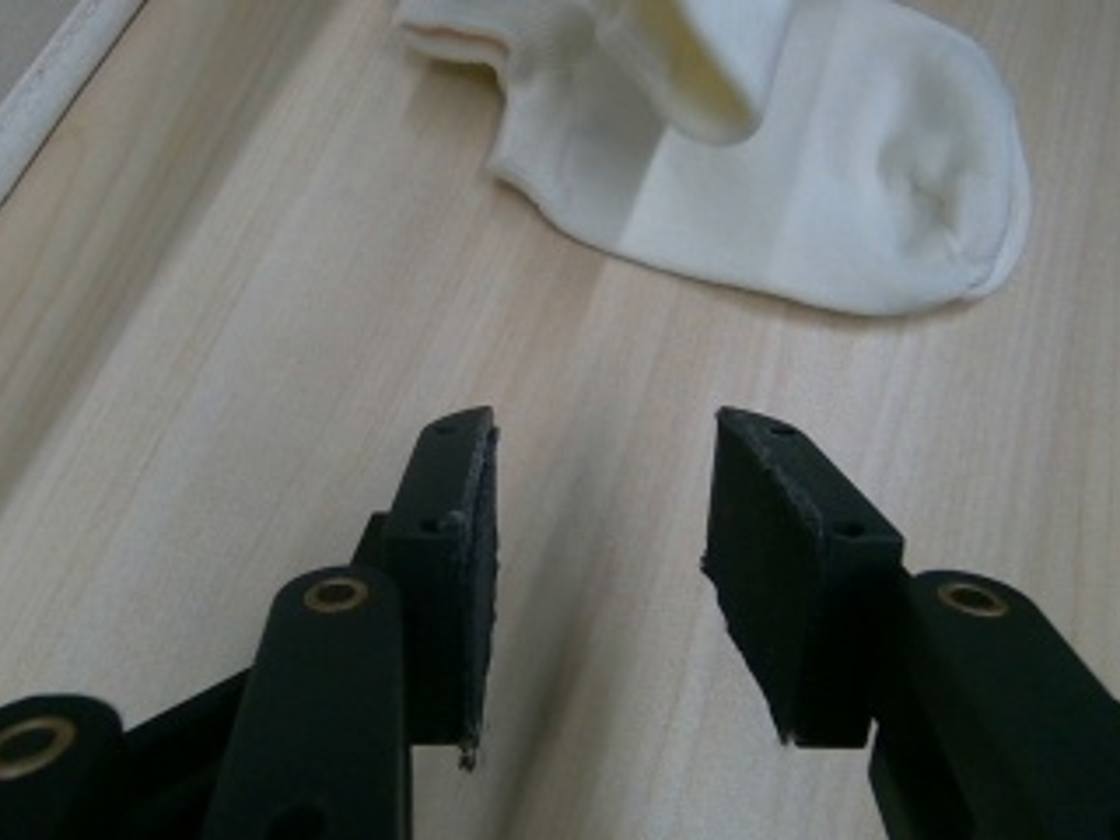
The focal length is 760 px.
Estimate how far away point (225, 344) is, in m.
0.149
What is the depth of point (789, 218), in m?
0.169
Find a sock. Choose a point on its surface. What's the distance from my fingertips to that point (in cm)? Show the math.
Where the fingertips would meet: pixel (603, 470), depth ~ 11.4 cm
Sock: pixel (852, 215), depth ~ 17.0 cm
Ahead = object depth - fingertip depth = 17.0 - 11.4 = 5.6 cm
Right of the fingertips ~ 6.1 cm
Down from the fingertips ~ -5.4 cm
Total distance = sqrt(ahead**2 + right**2 + down**2) = sqrt(5.6**2 + 6.1**2 + (-5.4)**2) = 9.9 cm
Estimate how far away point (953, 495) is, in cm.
15.3
